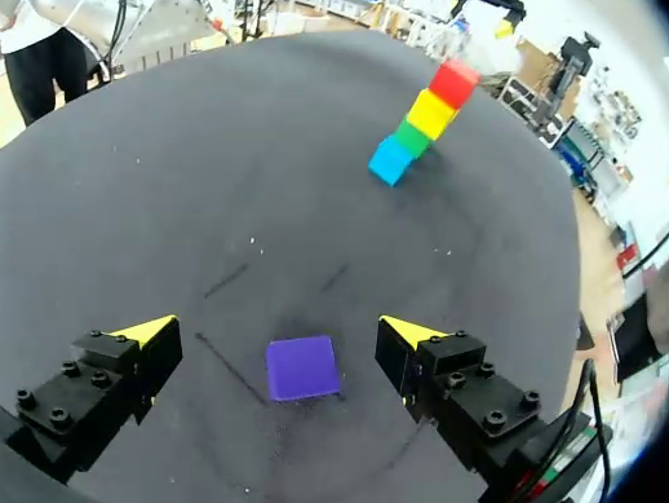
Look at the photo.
Question: What's the camera's distance to pixel <435, 131>?
[A] 35.1 centimetres
[B] 19.5 centimetres
[C] 10.8 centimetres
Answer: B

Question: Estimate how far pixel <258, 118> lies from pixel <366, 395> in the physical scene.
[A] 37.1 centimetres
[B] 25.9 centimetres
[C] 18.1 centimetres
[D] 12.6 centimetres
Answer: B

Question: Is pixel <120, 118> less than 40 centimetres away from where the picture was taken?
[A] Yes
[B] No
Answer: A

Question: Is pixel <366, 395> nearer the camera than pixel <415, 268> is?
[A] No
[B] Yes
Answer: B

Question: How much distance separates the camera from pixel <277, 237>?
[A] 34.5 centimetres
[B] 18.4 centimetres
Answer: B

